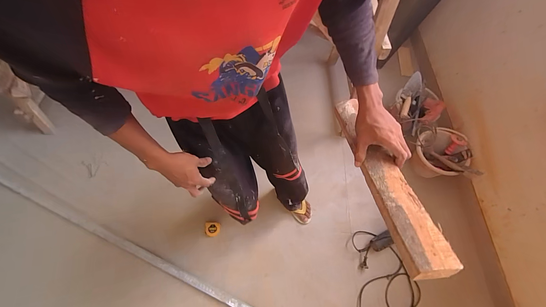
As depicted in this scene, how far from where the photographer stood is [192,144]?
561 mm

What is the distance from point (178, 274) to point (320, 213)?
2.347 ft

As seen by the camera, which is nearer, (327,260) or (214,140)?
(214,140)

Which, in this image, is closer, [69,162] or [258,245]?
[258,245]

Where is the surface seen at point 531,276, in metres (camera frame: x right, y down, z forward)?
(0.996, 0.472, 0.925)

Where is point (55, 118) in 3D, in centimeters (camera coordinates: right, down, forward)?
(-122.0, -19.6, 135.1)

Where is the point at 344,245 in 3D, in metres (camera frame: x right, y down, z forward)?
(0.341, 0.440, 1.147)

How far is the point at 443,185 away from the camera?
1.339m

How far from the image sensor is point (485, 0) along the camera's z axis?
117.8 centimetres

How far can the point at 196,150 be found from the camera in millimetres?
570

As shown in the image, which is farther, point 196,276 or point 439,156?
point 439,156

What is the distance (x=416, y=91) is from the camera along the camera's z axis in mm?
1351

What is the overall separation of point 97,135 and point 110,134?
1.222 metres

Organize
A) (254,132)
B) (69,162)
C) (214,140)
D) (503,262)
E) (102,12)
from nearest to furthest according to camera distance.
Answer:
1. (102,12)
2. (214,140)
3. (254,132)
4. (503,262)
5. (69,162)

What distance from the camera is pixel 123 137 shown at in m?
0.412

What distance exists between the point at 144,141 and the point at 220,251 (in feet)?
2.766

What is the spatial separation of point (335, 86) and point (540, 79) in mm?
929

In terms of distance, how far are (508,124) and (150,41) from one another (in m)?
1.372

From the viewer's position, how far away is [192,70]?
30.0cm

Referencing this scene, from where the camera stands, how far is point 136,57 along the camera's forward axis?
23.6cm

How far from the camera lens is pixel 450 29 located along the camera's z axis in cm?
136.4

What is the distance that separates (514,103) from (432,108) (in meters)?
0.330

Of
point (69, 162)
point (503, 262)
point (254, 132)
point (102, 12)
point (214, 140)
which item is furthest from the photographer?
point (69, 162)
